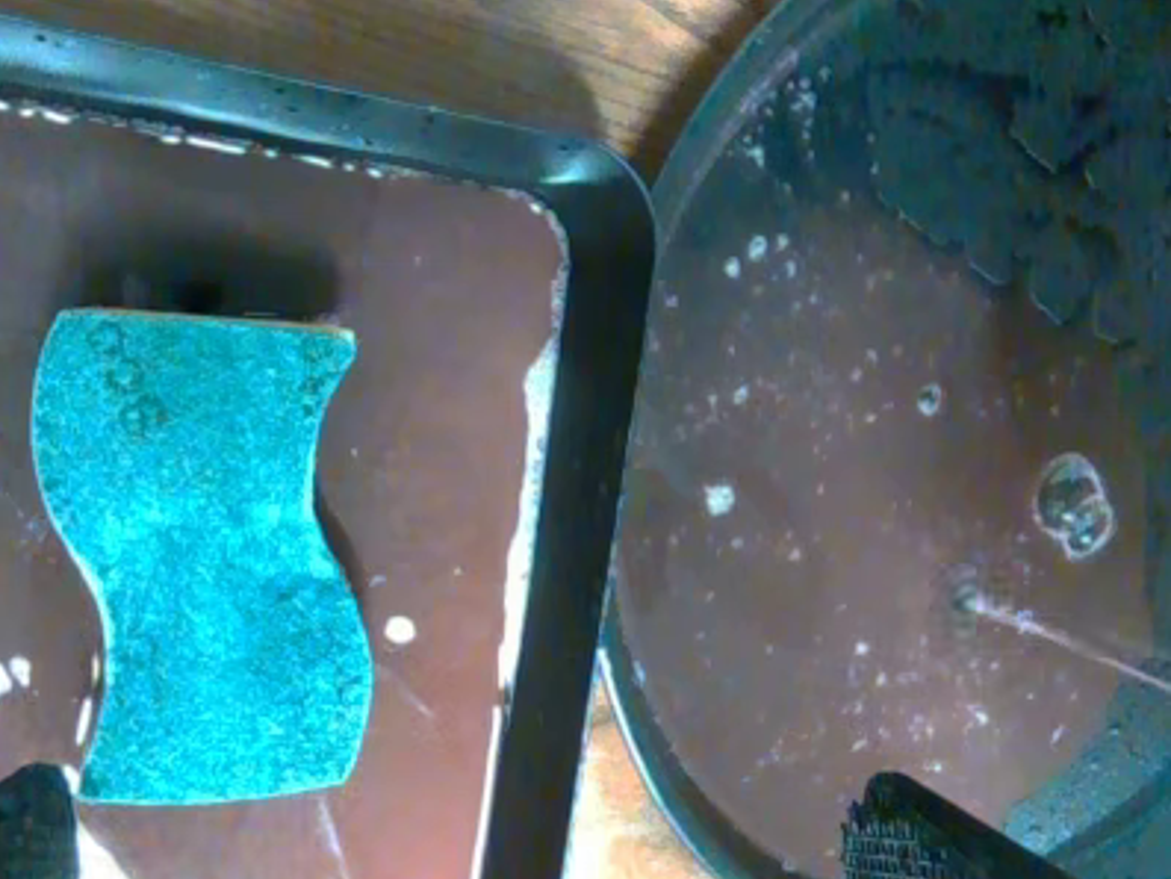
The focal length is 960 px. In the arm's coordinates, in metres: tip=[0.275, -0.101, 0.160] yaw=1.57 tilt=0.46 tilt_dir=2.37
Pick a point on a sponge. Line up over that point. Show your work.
Sponge: pixel (199, 553)
Going straight down, the gripper lands at: (263, 548)
Gap right in the picture: about -0.014 m
Gap up in the picture: about 0.000 m
Picture right, in the arm's axes = (cos(yaw), sin(yaw)) = (cos(1.57), sin(1.57)) = (0.001, 1.000)
Picture up, in the arm's axes = (-sin(yaw), cos(yaw)) = (-1.000, 0.001)
Move = gap right * picture right + gap up * picture up = -0.014 * (0.001, 1.000) + 0.000 * (-1.000, 0.001) = (0.000, -0.014) m
New position = tip + move = (0.275, -0.101) + (0.000, -0.014) = (0.275, -0.115) m
Length of the move = sqrt(0.000^2 + (-0.014)^2) = 0.014 m
Lined up before moving (within 0.02 m)? 0.014 < 0.02, so yes
